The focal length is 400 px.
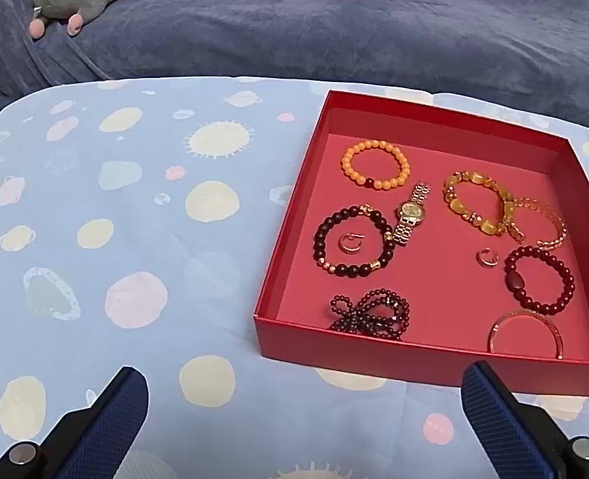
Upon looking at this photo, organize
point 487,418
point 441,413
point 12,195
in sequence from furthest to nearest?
1. point 12,195
2. point 441,413
3. point 487,418

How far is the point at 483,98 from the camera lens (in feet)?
2.66

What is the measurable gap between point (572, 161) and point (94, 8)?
3.570ft

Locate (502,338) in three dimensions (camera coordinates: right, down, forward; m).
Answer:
(0.140, 0.066, 0.240)

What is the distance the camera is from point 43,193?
34.4 centimetres

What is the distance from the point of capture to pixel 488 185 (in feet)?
1.11

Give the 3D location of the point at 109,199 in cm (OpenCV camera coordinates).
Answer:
(-16.5, -3.6, 33.4)

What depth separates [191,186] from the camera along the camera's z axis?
1.122 ft

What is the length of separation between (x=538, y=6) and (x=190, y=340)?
4.117 ft

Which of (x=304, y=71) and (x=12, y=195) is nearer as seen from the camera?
(x=12, y=195)

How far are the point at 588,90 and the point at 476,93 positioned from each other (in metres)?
0.31

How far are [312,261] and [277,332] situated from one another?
3.36 inches

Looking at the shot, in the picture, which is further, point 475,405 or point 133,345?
point 133,345

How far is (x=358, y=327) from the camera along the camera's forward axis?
24.7cm

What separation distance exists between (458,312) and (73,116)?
47.9 centimetres

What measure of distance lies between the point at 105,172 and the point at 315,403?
0.951 feet

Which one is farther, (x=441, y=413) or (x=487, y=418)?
(x=441, y=413)

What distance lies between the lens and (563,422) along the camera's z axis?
0.20 m

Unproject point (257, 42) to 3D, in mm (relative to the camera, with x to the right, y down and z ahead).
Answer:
(-82, -429, 807)

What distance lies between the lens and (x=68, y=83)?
871 mm

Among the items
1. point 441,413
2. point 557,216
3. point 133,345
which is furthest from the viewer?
point 557,216

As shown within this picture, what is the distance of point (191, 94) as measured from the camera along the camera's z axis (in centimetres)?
46.1

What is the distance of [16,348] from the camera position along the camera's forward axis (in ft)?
0.77
